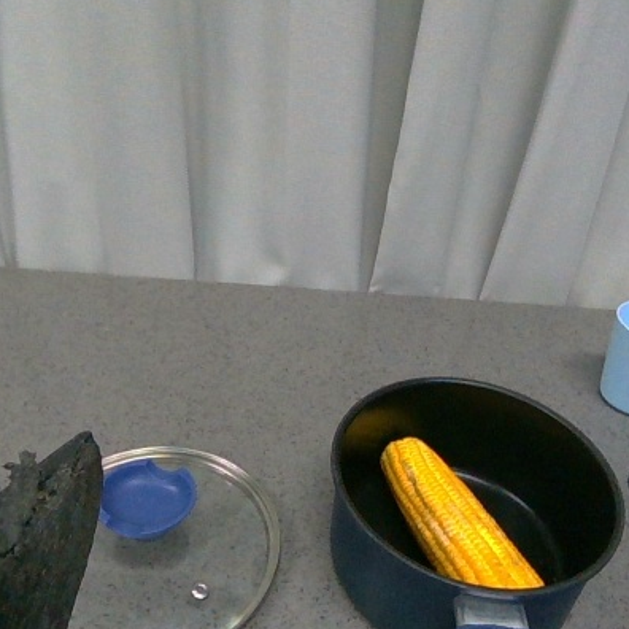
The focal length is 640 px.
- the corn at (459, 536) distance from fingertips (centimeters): 28.9
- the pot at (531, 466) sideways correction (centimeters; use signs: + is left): -14.8
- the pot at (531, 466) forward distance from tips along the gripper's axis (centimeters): 25.5
